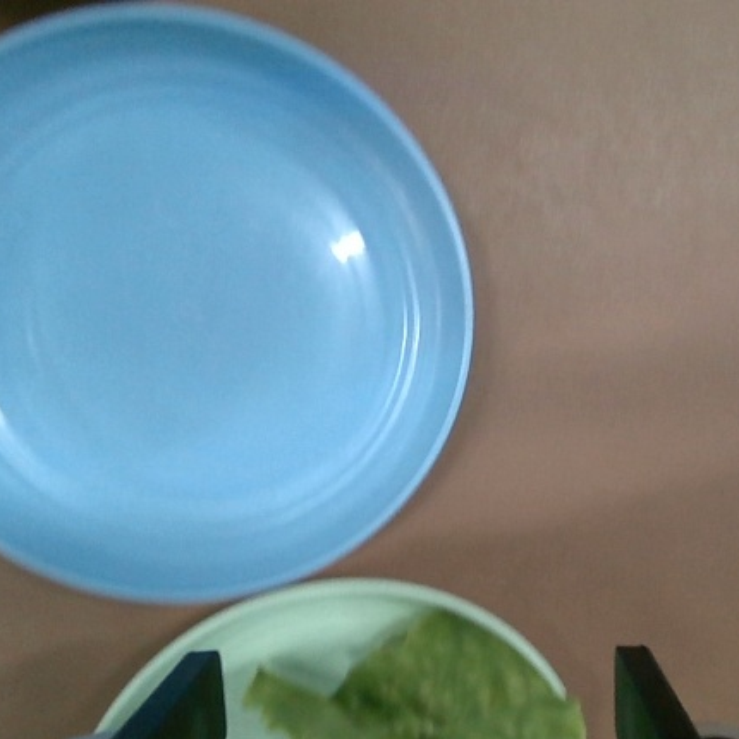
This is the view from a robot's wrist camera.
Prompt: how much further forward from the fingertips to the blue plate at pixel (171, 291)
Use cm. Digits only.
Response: 9.2

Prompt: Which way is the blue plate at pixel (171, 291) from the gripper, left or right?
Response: left

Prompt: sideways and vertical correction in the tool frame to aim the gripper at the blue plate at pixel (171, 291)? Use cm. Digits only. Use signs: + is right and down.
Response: -9.7, -9.5

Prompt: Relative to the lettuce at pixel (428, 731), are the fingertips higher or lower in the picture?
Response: Higher.

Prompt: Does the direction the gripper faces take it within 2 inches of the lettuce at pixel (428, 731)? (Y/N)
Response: N.

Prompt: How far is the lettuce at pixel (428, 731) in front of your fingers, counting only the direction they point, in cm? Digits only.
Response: 9.7

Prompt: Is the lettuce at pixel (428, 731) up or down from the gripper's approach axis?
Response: down

